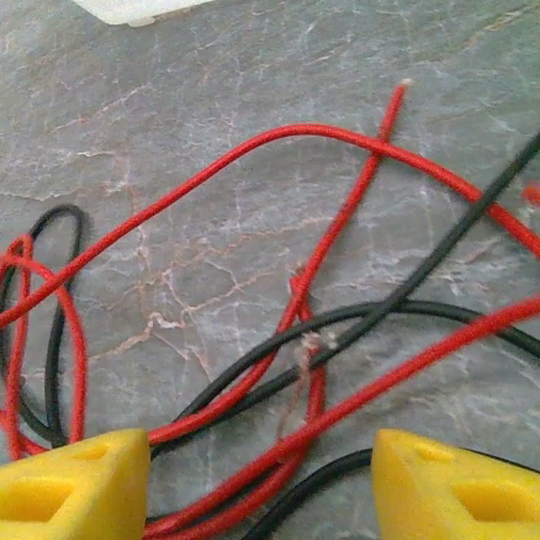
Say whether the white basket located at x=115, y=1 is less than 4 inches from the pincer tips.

no

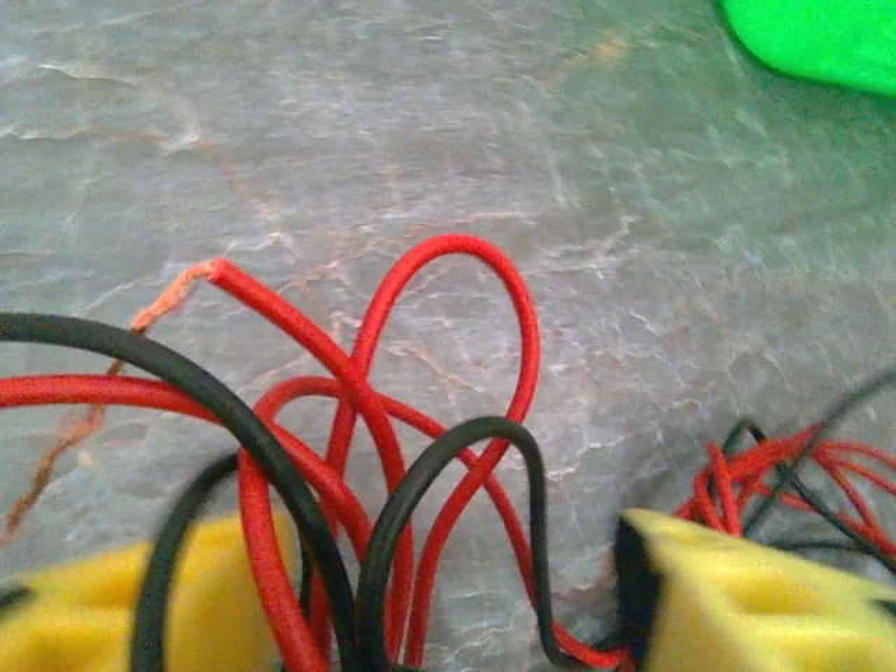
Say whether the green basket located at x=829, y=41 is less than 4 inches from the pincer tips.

no

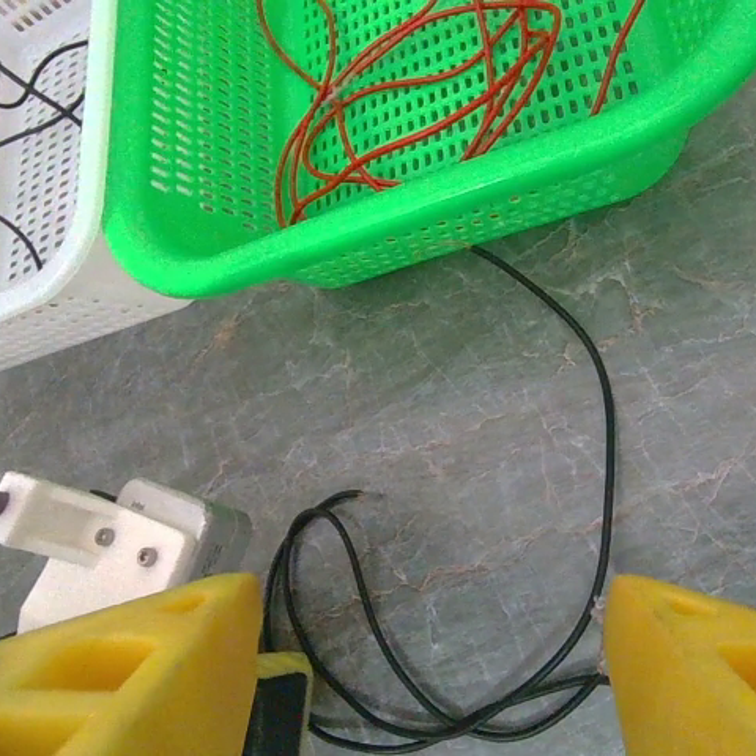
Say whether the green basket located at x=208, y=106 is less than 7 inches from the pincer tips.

no

